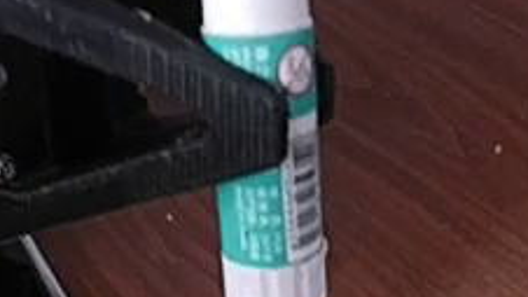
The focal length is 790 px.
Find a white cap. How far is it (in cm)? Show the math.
Position in the image: (262, 295)
Endpoints: (224, 296), (326, 279)
Size in pixels = √((326 − 224)² + (296 − 279)²) = 103 px
Real size ≈ 2.3 cm
Distance from the camera = focal length × real size ÷ size in pixels = 790 × 2.3 ÷ 103 = 17.6 cm
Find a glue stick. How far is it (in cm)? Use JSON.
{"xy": [255, 10], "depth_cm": 15.8}
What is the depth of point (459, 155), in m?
0.50
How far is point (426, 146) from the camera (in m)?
0.52
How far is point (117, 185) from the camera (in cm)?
16.4
